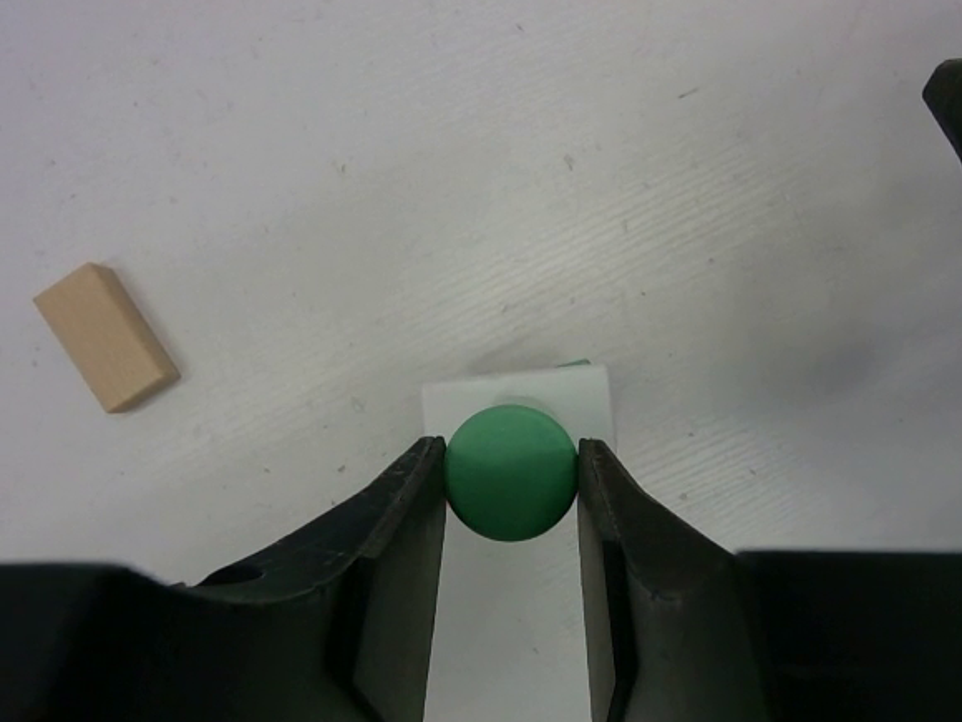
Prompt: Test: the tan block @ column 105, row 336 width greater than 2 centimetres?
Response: yes

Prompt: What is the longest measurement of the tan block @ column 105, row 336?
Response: 6.2 centimetres

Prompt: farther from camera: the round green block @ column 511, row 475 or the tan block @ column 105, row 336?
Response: the tan block

